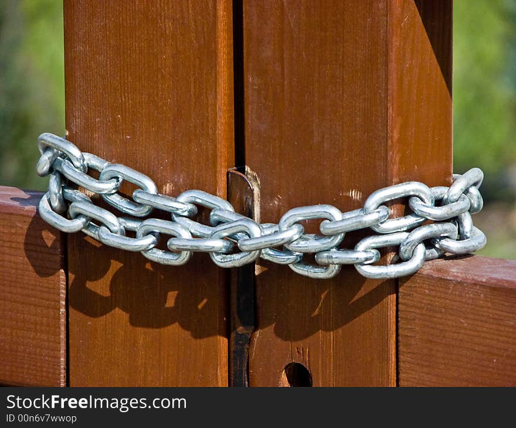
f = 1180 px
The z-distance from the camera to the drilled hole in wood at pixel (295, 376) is 712 millimetres.
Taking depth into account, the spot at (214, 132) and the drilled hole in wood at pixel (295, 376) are 155 millimetres apart.
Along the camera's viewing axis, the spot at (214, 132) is 689 millimetres out.
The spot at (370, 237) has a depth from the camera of 654 millimetres.
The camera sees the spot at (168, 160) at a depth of 704 millimetres.
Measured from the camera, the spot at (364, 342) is 676 millimetres away.
